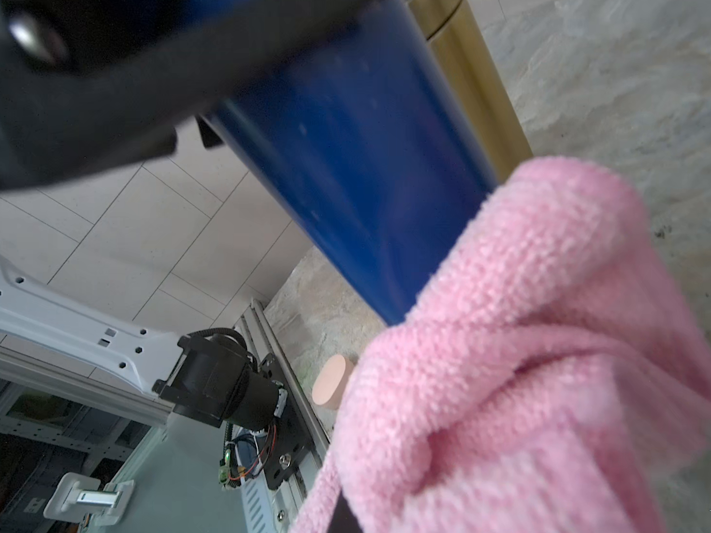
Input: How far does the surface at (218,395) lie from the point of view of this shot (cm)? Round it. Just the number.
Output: 38
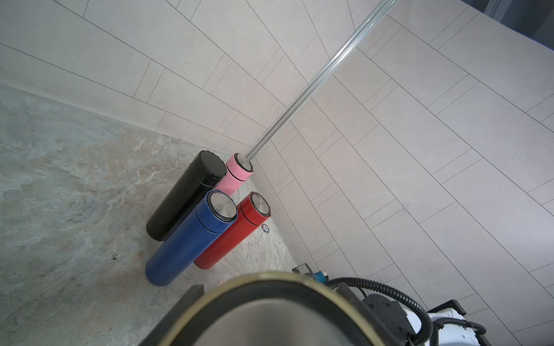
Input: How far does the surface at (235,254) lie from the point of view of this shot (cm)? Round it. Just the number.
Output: 56
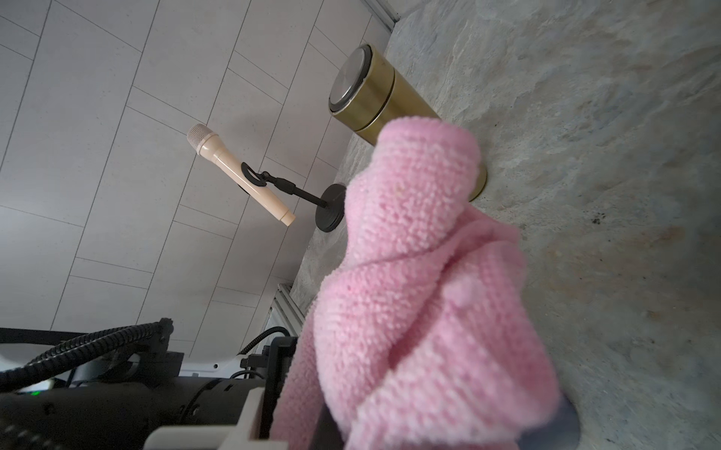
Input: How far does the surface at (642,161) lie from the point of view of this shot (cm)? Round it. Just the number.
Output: 23
